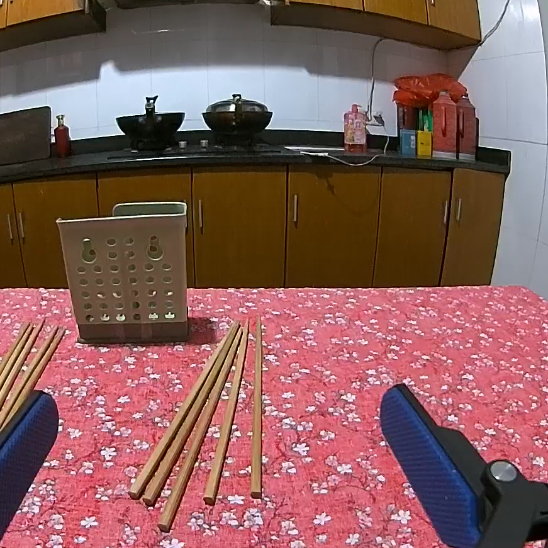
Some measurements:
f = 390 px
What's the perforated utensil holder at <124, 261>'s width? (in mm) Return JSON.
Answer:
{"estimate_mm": 126}
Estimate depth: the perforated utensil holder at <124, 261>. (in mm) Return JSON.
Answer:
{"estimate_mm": 386}
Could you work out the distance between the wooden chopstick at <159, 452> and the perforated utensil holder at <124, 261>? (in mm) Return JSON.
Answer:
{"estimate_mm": 197}
